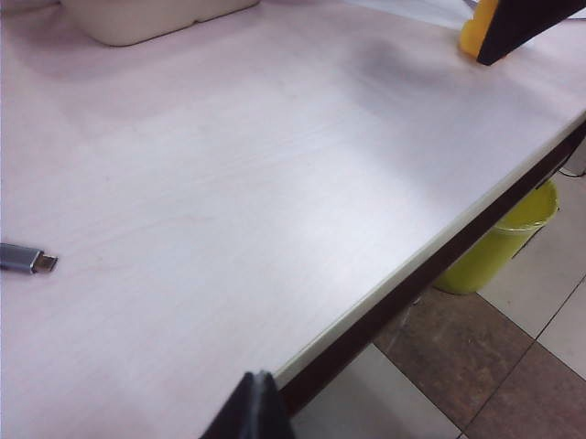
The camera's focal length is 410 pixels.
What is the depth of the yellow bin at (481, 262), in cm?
91.5
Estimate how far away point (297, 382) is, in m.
0.182
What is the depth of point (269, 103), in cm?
27.6
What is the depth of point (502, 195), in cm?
25.9
